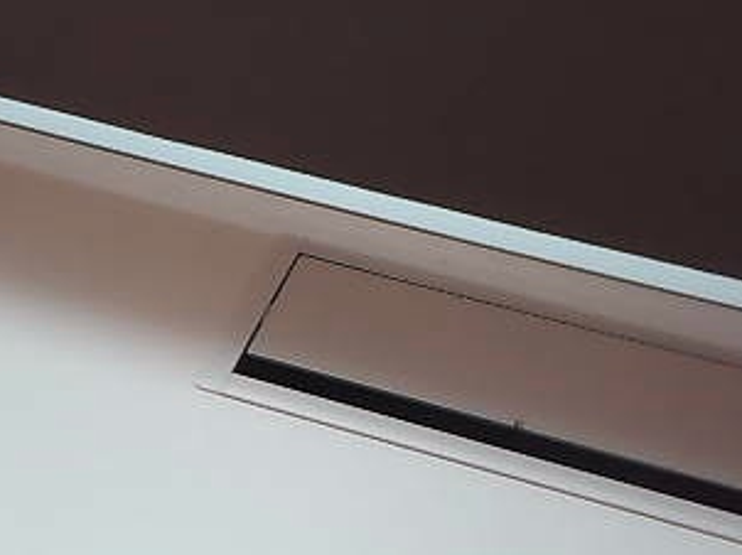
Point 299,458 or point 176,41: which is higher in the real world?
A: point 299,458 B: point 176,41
B
